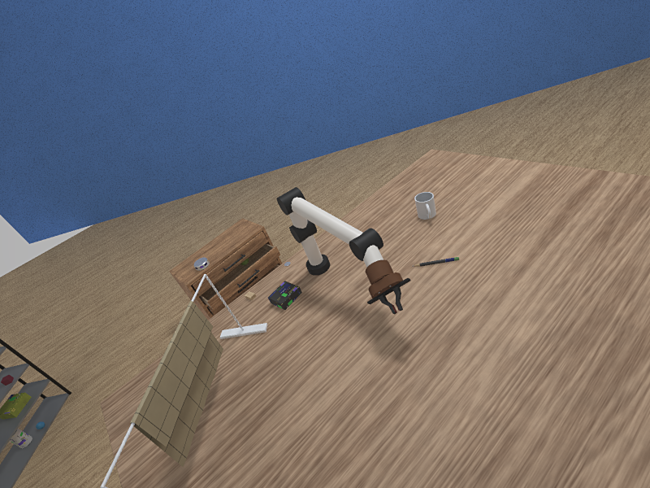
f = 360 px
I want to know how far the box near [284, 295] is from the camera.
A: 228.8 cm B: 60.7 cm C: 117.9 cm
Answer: C
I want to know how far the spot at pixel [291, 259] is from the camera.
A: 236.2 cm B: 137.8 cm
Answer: B
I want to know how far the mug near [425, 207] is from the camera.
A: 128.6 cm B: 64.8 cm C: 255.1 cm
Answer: A
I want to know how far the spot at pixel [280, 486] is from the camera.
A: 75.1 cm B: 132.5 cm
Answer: A
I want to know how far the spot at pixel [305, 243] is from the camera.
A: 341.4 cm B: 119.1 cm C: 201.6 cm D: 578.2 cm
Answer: B
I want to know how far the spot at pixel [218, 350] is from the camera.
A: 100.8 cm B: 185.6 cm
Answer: A
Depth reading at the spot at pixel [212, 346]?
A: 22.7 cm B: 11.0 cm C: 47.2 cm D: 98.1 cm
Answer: D
